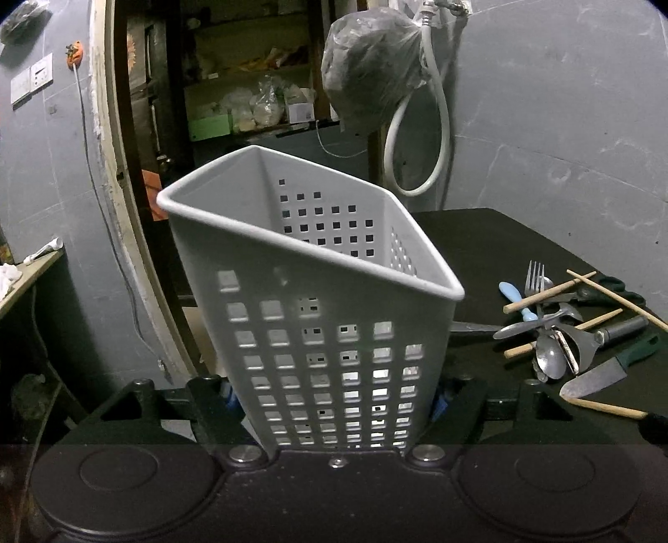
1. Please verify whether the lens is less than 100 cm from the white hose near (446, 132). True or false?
True
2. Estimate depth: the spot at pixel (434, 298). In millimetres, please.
That's 80 mm.
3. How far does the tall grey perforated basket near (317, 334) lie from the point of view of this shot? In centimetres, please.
8.8 cm from the camera.
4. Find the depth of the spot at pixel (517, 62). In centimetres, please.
Depth: 38.8 cm.
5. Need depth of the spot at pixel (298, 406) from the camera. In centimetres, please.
The depth is 10.6 cm.
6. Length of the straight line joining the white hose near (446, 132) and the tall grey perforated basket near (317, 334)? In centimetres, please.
Close to 71.1 cm.
